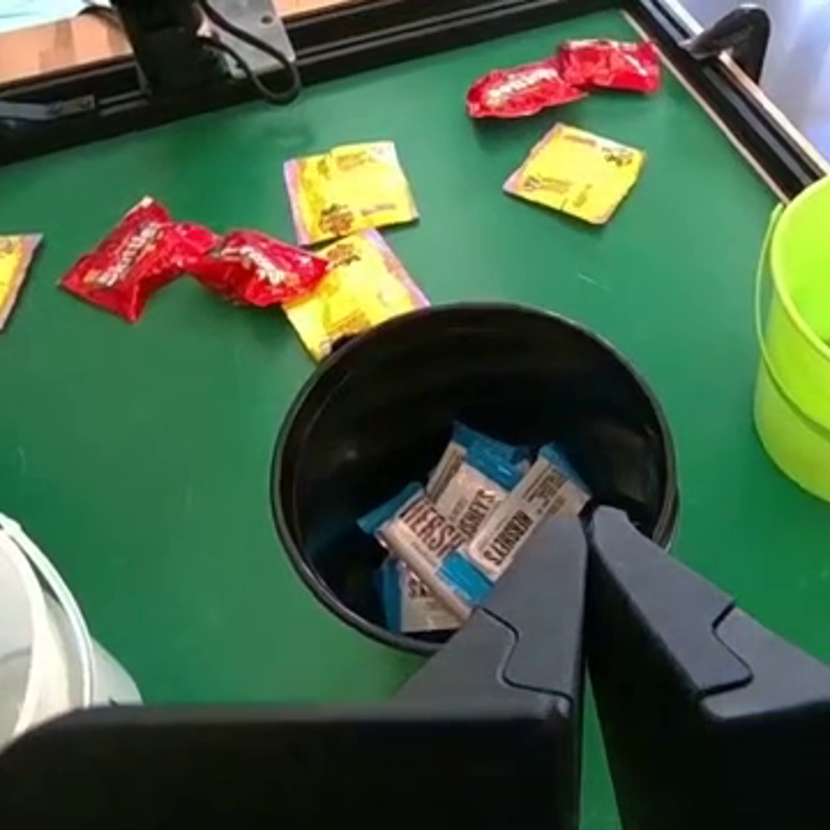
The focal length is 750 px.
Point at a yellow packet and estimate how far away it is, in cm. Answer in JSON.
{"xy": [579, 171], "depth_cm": 51.5}
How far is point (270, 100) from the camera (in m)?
0.573
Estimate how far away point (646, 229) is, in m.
0.494
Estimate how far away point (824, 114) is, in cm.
193.6
